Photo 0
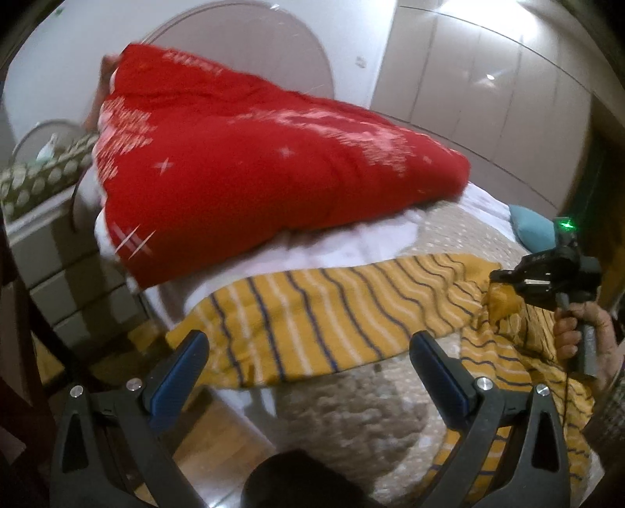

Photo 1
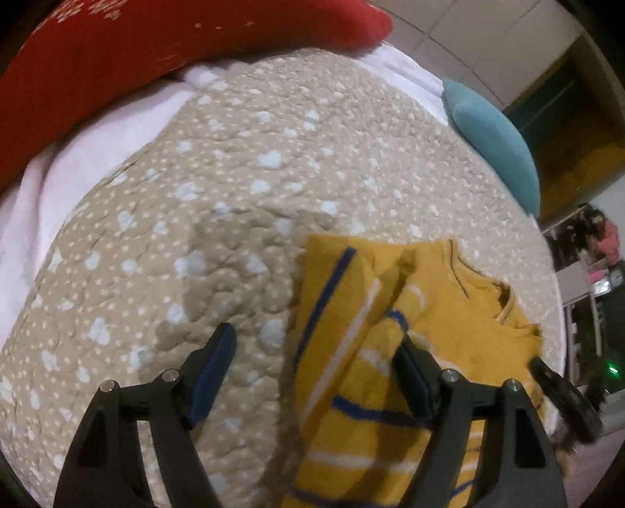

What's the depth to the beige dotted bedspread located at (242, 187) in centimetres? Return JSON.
{"value_cm": 15.1}
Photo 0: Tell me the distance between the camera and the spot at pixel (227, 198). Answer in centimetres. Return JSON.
{"value_cm": 21.3}
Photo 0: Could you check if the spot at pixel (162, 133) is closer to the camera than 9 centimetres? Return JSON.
{"value": false}
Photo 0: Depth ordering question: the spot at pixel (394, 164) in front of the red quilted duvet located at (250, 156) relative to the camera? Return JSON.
{"value": false}
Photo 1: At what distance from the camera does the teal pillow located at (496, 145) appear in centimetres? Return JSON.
{"value_cm": 41.0}
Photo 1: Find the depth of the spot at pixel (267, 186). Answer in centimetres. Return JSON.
{"value_cm": 16.0}
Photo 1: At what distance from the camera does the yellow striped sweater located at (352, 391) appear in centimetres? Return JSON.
{"value_cm": 8.8}
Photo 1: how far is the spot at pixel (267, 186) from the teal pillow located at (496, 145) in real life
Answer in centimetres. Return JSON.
{"value_cm": 60.0}
